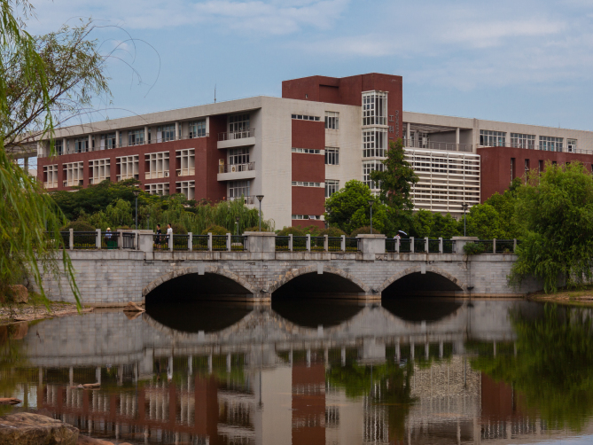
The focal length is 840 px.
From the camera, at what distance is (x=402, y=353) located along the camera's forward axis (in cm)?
2611

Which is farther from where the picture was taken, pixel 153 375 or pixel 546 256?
pixel 546 256

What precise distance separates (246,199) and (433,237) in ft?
59.3

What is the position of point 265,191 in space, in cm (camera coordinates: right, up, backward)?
(-276, 271, -7515)

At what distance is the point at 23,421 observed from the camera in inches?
432

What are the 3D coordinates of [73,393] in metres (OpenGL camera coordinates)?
(-4.73, -3.61, -17.76)

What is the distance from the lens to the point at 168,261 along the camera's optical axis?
42.3m

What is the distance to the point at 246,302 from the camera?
4665 centimetres

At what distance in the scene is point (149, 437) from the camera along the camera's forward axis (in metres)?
14.1

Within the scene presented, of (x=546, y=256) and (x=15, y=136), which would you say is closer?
(x=15, y=136)

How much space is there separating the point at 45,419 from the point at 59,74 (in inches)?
264

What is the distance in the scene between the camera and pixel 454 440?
46.6 feet

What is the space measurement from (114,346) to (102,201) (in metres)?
43.8

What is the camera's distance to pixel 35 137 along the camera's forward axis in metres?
14.6

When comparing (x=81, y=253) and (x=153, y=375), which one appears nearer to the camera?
(x=153, y=375)

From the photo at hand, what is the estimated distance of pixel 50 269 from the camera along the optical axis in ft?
33.2

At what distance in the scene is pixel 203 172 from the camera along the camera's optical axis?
254 ft

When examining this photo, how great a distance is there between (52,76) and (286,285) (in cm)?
4228

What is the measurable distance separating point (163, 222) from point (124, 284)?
19439 millimetres

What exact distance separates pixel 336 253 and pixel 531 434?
112 ft

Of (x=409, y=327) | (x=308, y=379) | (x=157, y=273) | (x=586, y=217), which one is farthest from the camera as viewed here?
(x=586, y=217)

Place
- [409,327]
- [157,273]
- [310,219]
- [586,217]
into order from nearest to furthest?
[409,327] < [157,273] < [586,217] < [310,219]

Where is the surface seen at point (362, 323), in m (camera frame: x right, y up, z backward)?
(2.87, -4.39, -36.36)
